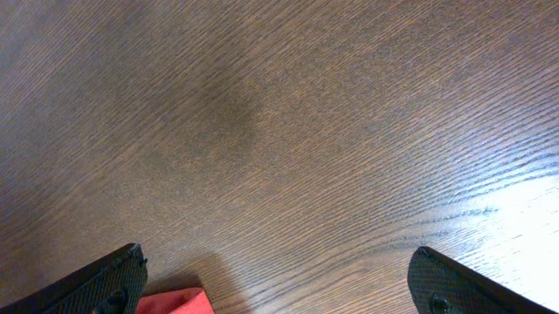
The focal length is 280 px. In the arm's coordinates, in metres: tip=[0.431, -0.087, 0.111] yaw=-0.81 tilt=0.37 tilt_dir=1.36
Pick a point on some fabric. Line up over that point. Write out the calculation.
Fabric: pixel (187, 301)
Going straight down, the gripper lands at: (311, 183)
Error right in the picture ≈ -0.101 m
Error up in the picture ≈ -0.106 m
Picture right, in the arm's axes = (cos(yaw), sin(yaw)) = (cos(-0.81), sin(-0.81)) = (0.689, -0.724)
Picture up, in the arm's axes = (-sin(yaw), cos(yaw)) = (0.724, 0.689)
Move = error right × picture right + error up × picture up = -0.101 × (0.689, -0.724) + (-0.106) × (0.724, 0.689) = (-0.146, 0.000) m
Goal = tip + move = (0.431, -0.087) + (-0.146, 0.000) = (0.285, -0.087) m
Distance to move = √((-0.146)² + 0.000²) = 0.146 m
Lined up before the move (within 0.02 m)? 0.146 ≥ 0.02, so no
